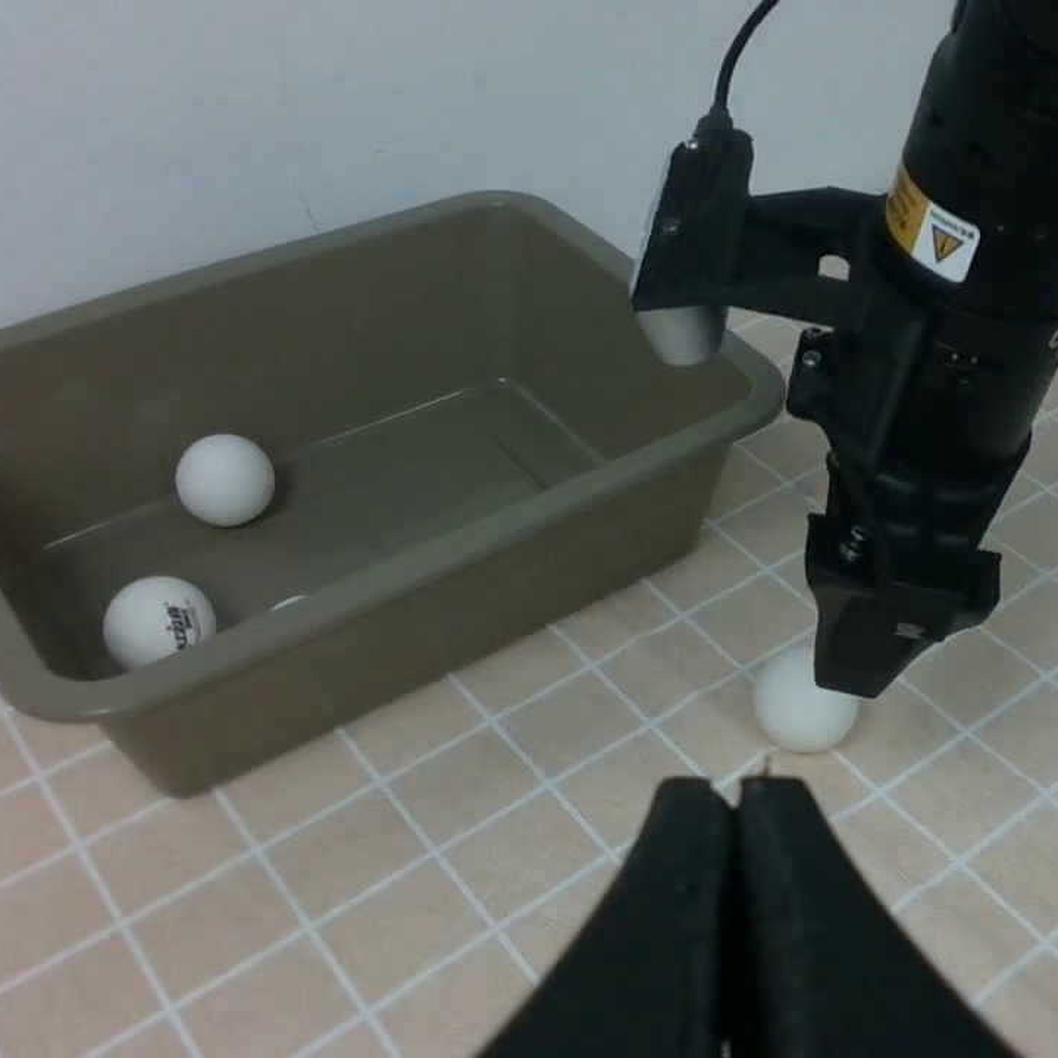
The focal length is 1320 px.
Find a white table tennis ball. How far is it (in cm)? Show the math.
Position in the image: (224, 472)
Edge pixels: (204, 521), (245, 440)
Apparent span = sqrt((245 - 204)^2 + (521 - 440)^2) = 91 px
True span ≈ 4.0 cm
Depth = focal length * true span / apparent span = 1320 * 4.0 / 91 = 58.0 cm
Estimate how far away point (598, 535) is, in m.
0.521
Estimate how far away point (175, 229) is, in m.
0.585
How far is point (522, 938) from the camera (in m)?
0.451
